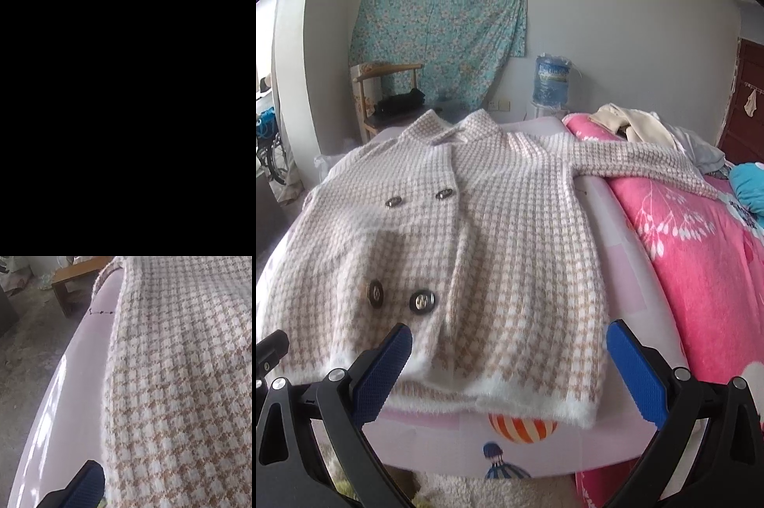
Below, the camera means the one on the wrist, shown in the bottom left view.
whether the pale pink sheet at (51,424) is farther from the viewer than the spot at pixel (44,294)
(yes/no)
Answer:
no
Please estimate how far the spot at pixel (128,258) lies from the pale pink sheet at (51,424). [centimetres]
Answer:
about 23.7 cm
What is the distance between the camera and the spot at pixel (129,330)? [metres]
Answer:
about 0.273 m
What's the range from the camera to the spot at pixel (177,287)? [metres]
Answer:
about 0.295 m
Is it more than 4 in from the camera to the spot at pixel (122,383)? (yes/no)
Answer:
yes
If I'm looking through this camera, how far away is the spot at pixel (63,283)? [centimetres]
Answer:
about 111.7 cm
